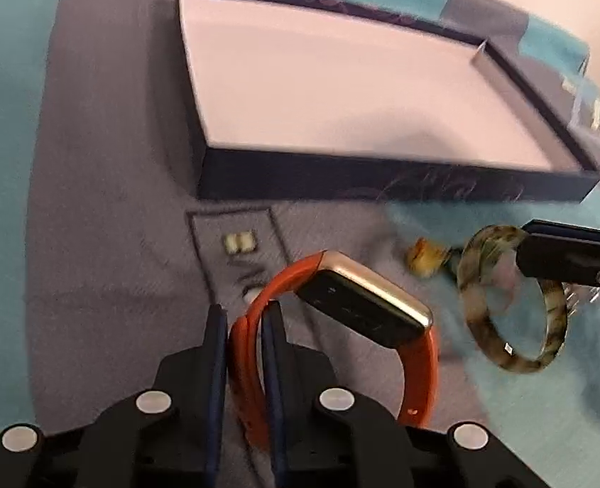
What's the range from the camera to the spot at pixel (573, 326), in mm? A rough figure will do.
approximately 215 millimeters
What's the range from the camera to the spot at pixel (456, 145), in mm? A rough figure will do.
approximately 278 millimeters
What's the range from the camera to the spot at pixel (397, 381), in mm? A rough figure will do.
approximately 164 millimeters
